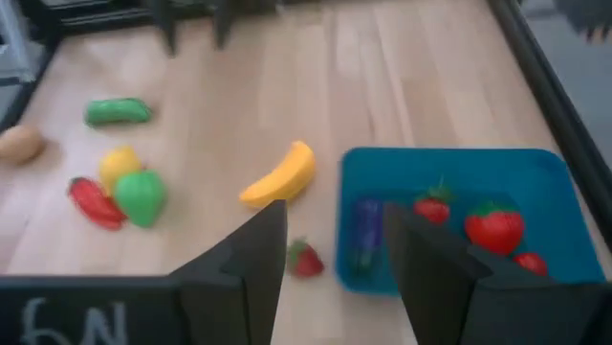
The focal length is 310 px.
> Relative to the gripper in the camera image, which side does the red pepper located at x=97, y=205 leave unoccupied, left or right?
right
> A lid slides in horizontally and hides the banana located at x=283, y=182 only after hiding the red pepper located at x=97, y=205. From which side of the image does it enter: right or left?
left
